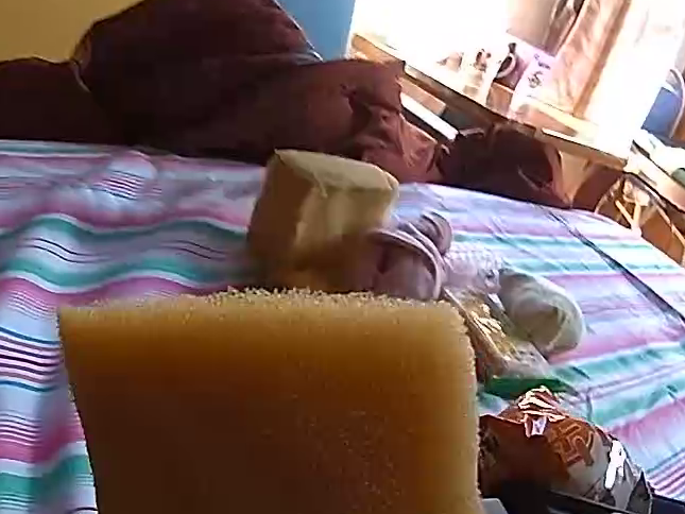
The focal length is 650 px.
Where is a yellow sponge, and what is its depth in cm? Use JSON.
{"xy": [281, 448], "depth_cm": 8.9}
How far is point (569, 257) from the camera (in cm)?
64.8
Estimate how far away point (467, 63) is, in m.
1.423
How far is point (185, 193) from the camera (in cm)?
46.9
